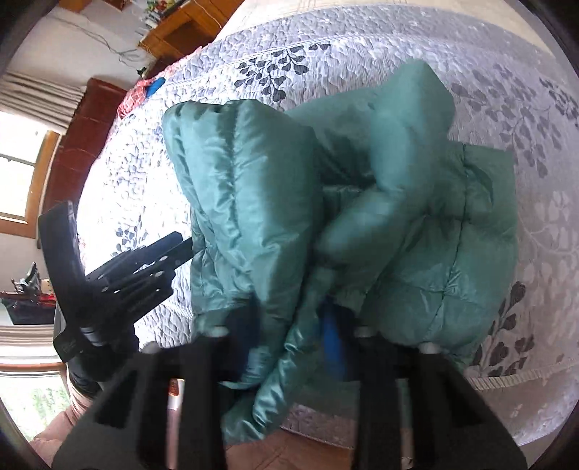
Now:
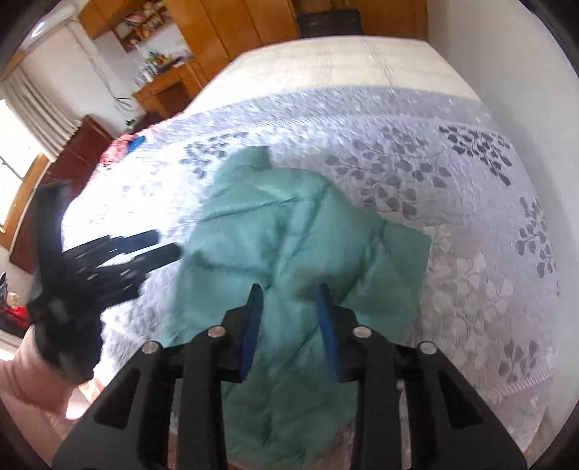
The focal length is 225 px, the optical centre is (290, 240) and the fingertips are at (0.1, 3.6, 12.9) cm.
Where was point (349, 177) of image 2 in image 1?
[484, 115]
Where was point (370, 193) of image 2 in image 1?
[509, 140]
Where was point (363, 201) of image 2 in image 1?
[504, 147]
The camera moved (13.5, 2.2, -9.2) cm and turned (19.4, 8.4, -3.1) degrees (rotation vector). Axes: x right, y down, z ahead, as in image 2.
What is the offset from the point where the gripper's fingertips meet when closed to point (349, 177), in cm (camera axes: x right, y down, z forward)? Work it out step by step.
Match in image 1: (484, 115)
Lens distortion: too large to triangulate
Depth ≈ 33.7 cm
Right of the camera ≈ 9.3 cm
Down from the camera ≈ -9.9 cm
Offset = (right, down, depth) - fingertips = (9.3, -9.9, 33.7) - (0.1, 3.6, 12.9) = (9.2, -13.5, 20.8) cm
Is that point where the fingertips would close? no
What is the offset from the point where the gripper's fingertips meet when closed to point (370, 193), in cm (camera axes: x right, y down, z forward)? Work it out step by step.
Match in image 1: (509, 140)
Lens distortion: too large to triangulate
Depth ≈ 30.9 cm
Right of the camera ≈ 11.7 cm
Down from the camera ≈ -6.8 cm
Offset = (right, down, depth) - fingertips = (11.7, -6.8, 30.9) - (0.1, 3.6, 12.9) = (11.6, -10.4, 18.0) cm
Is that point where the fingertips would close? no
